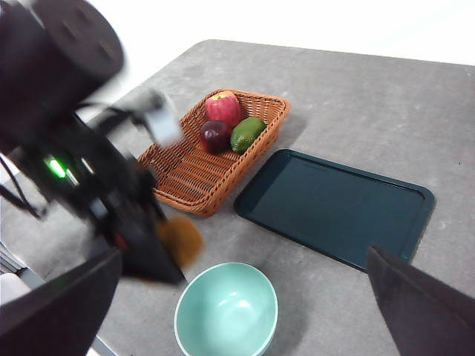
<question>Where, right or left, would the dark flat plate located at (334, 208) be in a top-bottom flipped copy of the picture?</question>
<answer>Right.</answer>
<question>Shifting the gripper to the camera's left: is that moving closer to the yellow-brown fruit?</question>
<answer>Yes.</answer>
